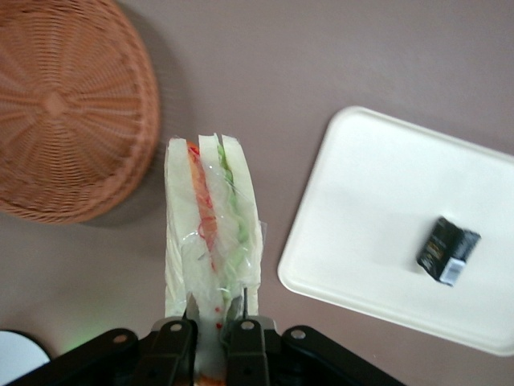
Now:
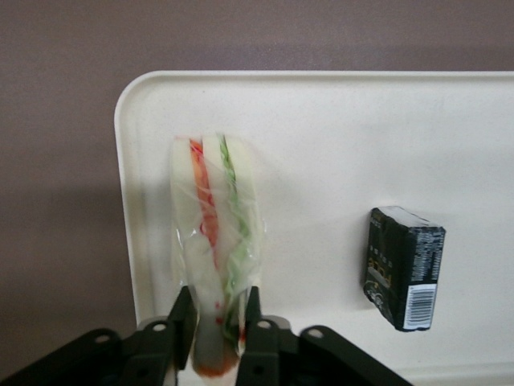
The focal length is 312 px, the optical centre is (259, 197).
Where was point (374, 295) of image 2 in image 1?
[426, 262]
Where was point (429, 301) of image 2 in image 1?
[458, 271]
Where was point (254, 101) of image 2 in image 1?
[400, 137]
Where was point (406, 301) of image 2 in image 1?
[446, 266]
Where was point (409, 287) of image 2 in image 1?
[451, 259]
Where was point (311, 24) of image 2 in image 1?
[446, 107]
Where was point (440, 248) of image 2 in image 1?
[474, 244]
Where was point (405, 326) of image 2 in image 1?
[440, 279]
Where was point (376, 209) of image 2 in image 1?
[442, 216]
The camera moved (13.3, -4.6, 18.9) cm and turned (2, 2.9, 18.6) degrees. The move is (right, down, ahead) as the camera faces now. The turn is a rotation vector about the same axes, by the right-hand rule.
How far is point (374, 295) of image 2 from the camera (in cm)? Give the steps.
Same point in image 1: (426, 262)
Lens distortion: small
Corrected for the turn = (426, 262) rotated by (-2, -2.9, -18.6) degrees = (420, 218)
Shift in y = 218 − 295 = -77 px
Pixels from centre = 218 − 197 = 21 px
Depth = (focal length × move down − pixels from centre × move ahead) / shift = (312 × (-4.6) − 21 × 18.9) / (-77) = (-1435.2 − 396.9) / (-77) = -1832.1 / (-77) = 23.8 cm
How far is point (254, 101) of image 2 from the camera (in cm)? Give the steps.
Same point in image 1: (400, 137)
Lens distortion: small
Corrected for the turn = (400, 137) rotated by (-2, -2.9, -18.6) degrees = (357, 111)
Shift in x = 357 − 254 = 103 px
Pixels from centre = 357 − 259 = 98 px
Depth = (focal length × move right − pixels from centre × move ahead) / shift = (312 × 13.3 − 98 × 18.9) / 103 = (4149.6 − 1852.2) / 103 = 2297.4 / 103 = 22.3 cm
